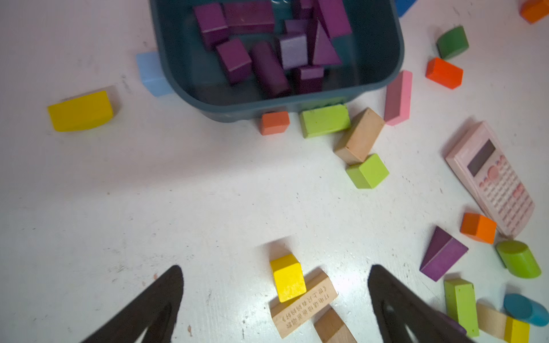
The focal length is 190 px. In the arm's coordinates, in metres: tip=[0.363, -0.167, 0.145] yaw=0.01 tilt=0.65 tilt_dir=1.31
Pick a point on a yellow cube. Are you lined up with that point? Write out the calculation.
Yellow cube: pixel (287, 277)
Spot straight below the gripper: (253, 233)
Gap right in the image ≈ 0.033 m
Gap up in the image ≈ -0.037 m
Image right, in the arm's axes = (cos(yaw), sin(yaw)) = (cos(0.01), sin(0.01)) = (1.000, 0.010)
Image up, in the arm's axes = (-sin(yaw), cos(yaw)) = (-0.010, 1.000)
Move = gap right × image right + gap up × image up = 0.033 × (1.000, 0.010) + (-0.037) × (-0.010, 1.000) = (0.033, -0.037) m
Goal = tip + move = (0.363, -0.167) + (0.033, -0.037) = (0.396, -0.204) m
Distance to move = √(0.033² + (-0.037)²) = 0.050 m
Lined up (within 0.02 m)? 0.050 ≥ 0.02, so no
